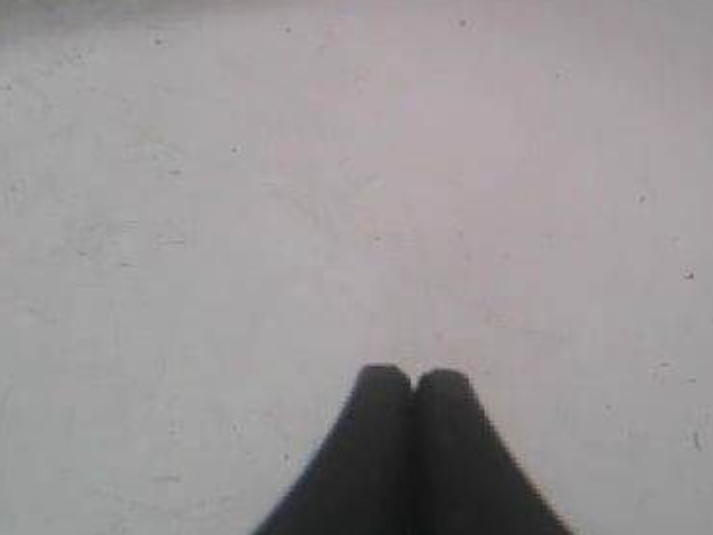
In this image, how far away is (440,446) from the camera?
0.321 feet

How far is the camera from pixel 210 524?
0.292 m

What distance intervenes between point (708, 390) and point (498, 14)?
0.443 ft

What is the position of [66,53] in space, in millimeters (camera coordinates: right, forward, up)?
(-90, 301, 67)

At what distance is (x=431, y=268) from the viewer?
0.296 meters

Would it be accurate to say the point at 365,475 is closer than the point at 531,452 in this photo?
Yes

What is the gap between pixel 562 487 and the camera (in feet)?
0.958

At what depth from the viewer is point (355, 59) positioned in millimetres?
300

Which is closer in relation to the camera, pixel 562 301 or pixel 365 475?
pixel 365 475

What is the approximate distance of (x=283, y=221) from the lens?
0.976 ft

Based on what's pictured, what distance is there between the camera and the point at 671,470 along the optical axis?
0.292 meters

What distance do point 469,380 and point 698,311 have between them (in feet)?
0.246

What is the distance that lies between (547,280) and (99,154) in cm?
14.4

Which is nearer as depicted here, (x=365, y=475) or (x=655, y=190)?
(x=365, y=475)

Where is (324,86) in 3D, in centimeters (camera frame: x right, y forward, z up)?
(-1.0, 30.0, 5.7)

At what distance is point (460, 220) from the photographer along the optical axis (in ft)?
0.975

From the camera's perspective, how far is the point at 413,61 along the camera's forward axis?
0.300 meters

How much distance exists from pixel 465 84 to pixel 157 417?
0.457 feet

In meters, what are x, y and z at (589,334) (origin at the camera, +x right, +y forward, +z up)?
(0.072, 0.295, -0.021)

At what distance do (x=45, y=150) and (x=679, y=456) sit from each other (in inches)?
8.48

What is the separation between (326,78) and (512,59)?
0.060 meters
